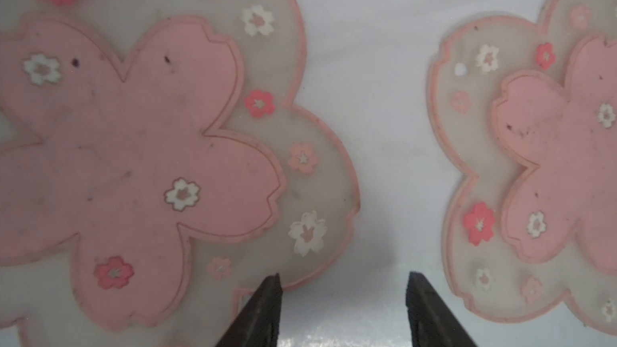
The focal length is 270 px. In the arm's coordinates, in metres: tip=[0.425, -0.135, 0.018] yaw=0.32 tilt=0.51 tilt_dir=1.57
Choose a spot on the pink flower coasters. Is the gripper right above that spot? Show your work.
Pink flower coasters: pixel (123, 136)
Spot straight below the gripper: (343, 280)
Gap right in the picture ≈ -0.074 m
Gap up in the picture ≈ 0.051 m
Picture right, in the arm's axes = (cos(yaw), sin(yaw)) = (cos(0.32), sin(0.32)) = (0.949, 0.315)
Picture up, in the arm's axes = (-sin(yaw), cos(yaw)) = (-0.315, 0.949)
Move = gap right × picture right + gap up × picture up = -0.074 × (0.949, 0.315) + 0.051 × (-0.315, 0.949) = (-0.086, 0.025) m
Target = tip + move = (0.425, -0.135) + (-0.086, 0.025) = (0.339, -0.110) m
Length of the move = √((-0.086)² + 0.025²) = 0.090 m
Lined up (within 0.02 m)? 0.090 ≥ 0.02, so no
